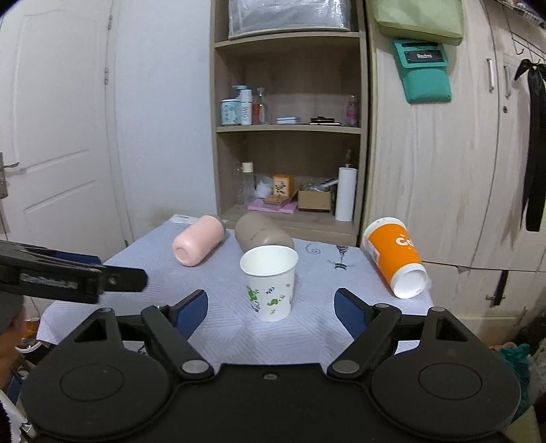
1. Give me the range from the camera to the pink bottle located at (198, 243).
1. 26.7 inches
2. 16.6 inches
2
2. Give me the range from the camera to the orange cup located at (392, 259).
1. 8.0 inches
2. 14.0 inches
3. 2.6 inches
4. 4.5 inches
2
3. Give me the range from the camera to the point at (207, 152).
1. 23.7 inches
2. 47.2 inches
2
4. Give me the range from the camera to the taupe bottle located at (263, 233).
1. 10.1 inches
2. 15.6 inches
2
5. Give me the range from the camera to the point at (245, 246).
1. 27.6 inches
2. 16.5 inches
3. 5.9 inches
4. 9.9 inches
2
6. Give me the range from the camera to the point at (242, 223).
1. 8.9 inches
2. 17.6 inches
2
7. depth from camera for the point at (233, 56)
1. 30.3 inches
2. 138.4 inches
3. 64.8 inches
1
